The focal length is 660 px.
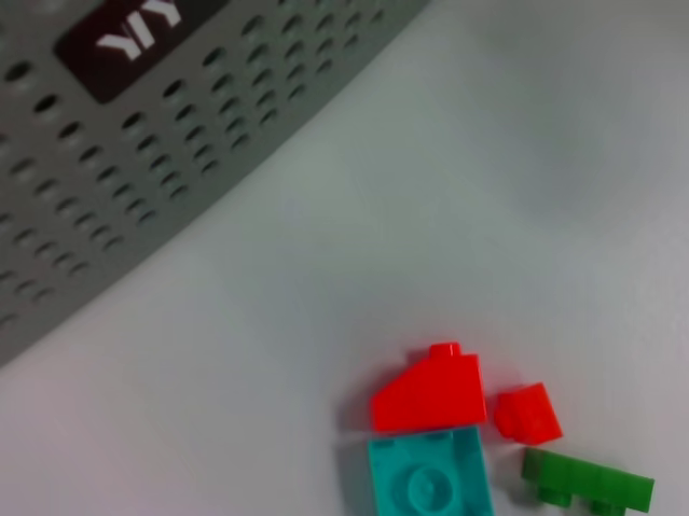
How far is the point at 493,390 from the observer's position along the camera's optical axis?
20.0cm

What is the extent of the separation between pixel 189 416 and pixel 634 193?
0.16 meters

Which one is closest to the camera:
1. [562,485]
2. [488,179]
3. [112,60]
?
[112,60]

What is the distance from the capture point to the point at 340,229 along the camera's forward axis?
20.7 cm

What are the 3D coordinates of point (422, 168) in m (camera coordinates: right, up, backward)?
(0.025, 0.029, -0.213)

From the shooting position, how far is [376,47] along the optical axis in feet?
0.66

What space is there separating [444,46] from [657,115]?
2.92 inches

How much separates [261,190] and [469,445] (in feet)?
0.33

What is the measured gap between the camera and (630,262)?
21.1 centimetres

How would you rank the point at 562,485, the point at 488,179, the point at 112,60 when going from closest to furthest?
the point at 112,60, the point at 562,485, the point at 488,179

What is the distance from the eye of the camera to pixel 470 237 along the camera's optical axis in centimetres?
20.9

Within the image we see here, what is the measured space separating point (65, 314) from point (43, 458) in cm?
4.4

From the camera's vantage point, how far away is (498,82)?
22.1 cm

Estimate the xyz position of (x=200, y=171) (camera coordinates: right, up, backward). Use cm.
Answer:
(-3.7, 2.2, -16.7)

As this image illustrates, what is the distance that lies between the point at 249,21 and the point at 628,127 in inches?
5.69

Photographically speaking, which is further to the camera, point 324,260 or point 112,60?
point 324,260

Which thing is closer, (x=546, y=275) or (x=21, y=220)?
(x=21, y=220)

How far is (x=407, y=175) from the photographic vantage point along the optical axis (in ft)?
0.70

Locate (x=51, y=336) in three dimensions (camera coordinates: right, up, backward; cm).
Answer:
(-8.6, -2.3, -19.4)

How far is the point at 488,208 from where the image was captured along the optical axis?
21.2 centimetres

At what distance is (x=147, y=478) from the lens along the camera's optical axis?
0.621 feet

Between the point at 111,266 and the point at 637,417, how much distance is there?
0.16 meters
